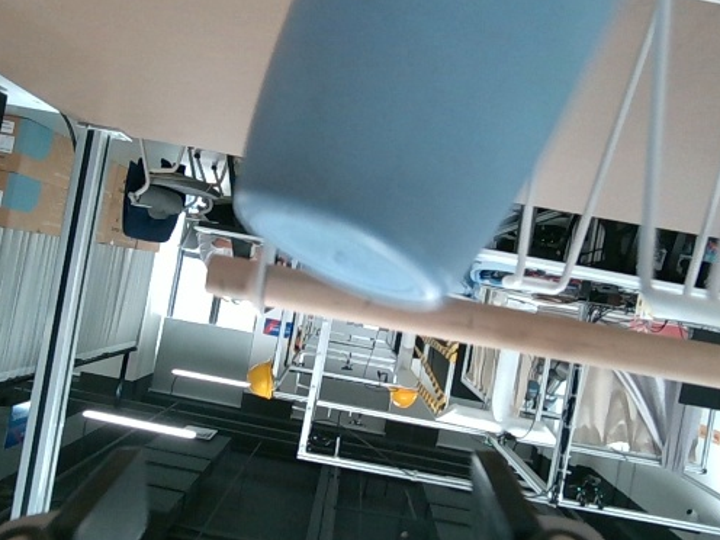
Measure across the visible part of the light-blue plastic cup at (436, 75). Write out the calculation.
Actual size ≈ 6.5 cm
Edge pixels: (289, 11), (555, 127)
Size in pixels = √((555 - 289)² + (127 - 11)²) = 290 px
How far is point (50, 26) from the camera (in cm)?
46.7
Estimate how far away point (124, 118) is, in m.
0.761
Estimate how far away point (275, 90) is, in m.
0.125
